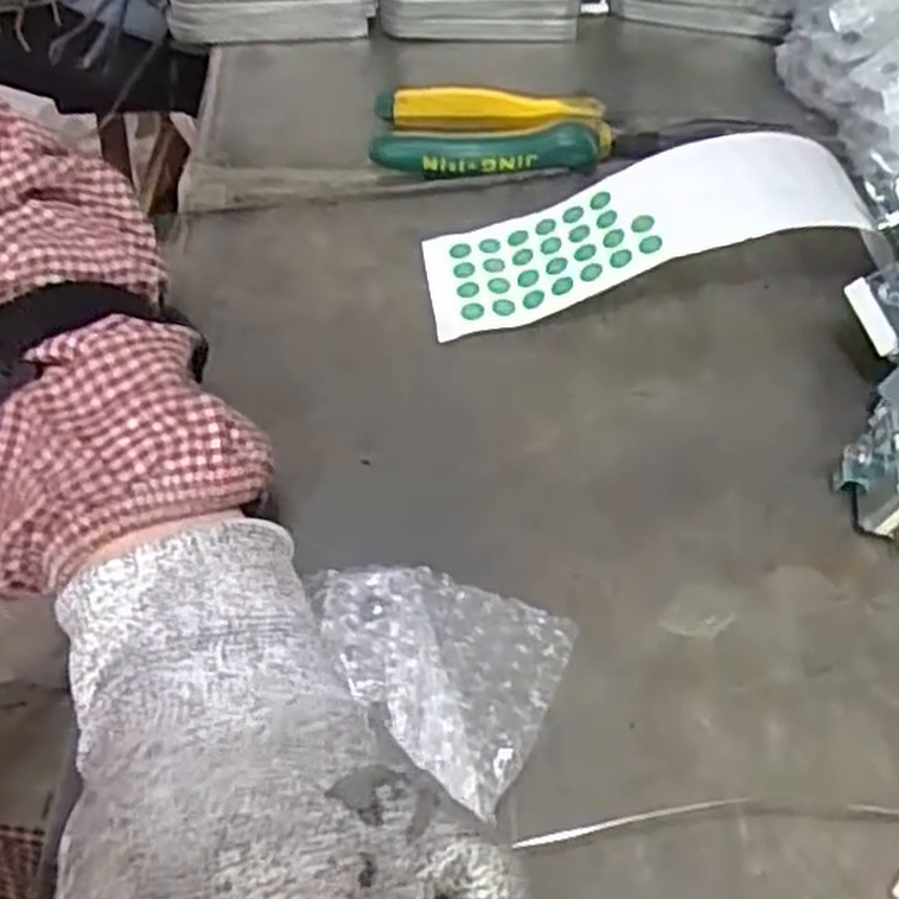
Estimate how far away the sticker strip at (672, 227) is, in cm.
39.5
